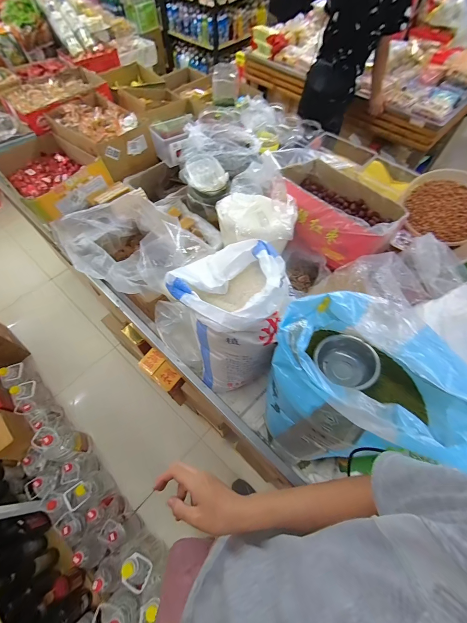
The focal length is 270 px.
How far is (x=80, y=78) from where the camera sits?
54.33 inches

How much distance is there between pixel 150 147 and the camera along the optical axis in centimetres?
124.7

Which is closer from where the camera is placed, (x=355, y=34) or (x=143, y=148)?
(x=143, y=148)

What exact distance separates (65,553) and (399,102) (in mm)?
3088

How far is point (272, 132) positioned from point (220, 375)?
1.258 meters

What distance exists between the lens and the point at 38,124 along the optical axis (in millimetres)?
1236

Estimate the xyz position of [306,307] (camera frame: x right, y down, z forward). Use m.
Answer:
(0.139, -0.008, 0.525)

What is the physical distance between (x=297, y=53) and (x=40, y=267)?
8.352ft

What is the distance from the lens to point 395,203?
106.9 cm

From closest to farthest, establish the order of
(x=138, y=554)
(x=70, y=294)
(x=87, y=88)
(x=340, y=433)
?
(x=340, y=433) → (x=138, y=554) → (x=87, y=88) → (x=70, y=294)

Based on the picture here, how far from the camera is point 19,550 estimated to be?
1065 mm

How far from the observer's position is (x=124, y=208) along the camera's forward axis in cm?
97.6

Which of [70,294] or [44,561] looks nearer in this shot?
[44,561]

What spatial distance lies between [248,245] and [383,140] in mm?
1922

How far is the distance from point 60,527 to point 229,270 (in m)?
1.355

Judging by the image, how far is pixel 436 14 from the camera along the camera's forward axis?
5.945ft

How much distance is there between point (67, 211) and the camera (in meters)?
1.100

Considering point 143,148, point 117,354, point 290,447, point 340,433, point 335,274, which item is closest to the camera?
point 340,433

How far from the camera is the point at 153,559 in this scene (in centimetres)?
114.6

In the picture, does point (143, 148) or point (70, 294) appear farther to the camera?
point (70, 294)

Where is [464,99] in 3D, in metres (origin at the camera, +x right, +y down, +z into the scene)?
(1.477, -1.352, 1.752)

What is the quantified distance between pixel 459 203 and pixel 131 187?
4.306ft

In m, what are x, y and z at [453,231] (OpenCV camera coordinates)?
(0.853, -0.312, 1.066)
